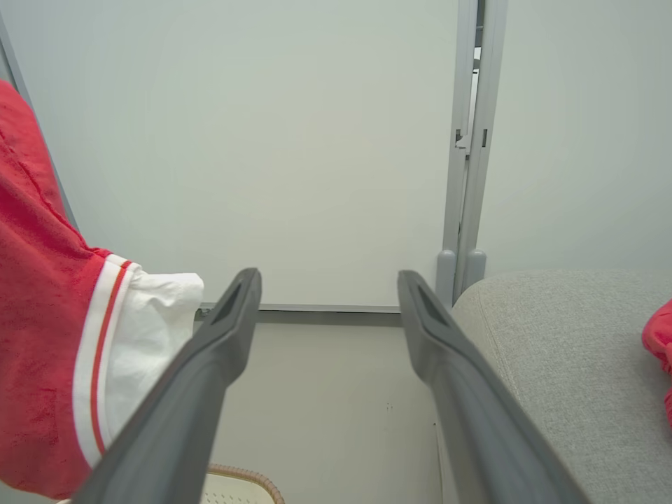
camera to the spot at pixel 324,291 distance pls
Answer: 88.9 cm.
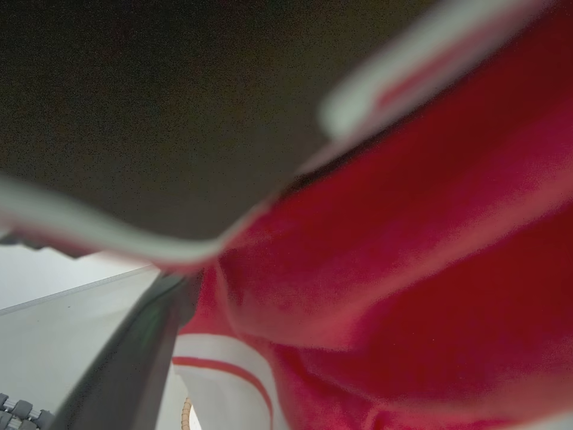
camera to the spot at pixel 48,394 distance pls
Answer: 42.9 cm.
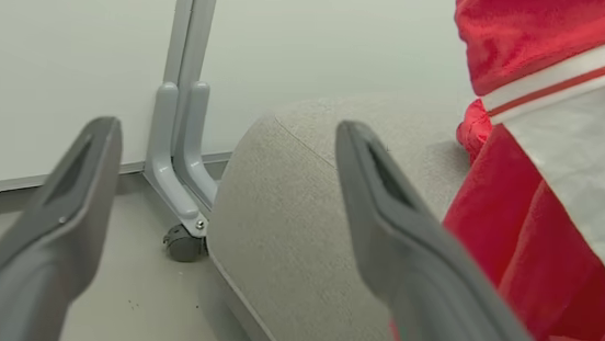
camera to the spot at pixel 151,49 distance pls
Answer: 84.2 cm.
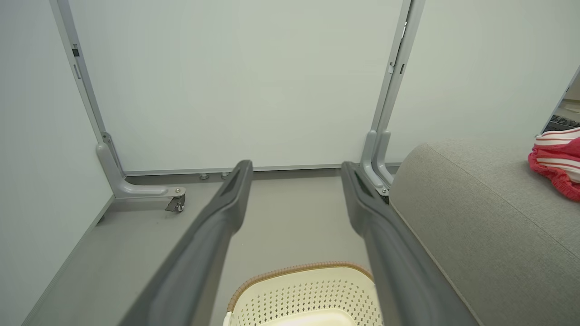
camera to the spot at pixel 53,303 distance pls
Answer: 48.7 cm.
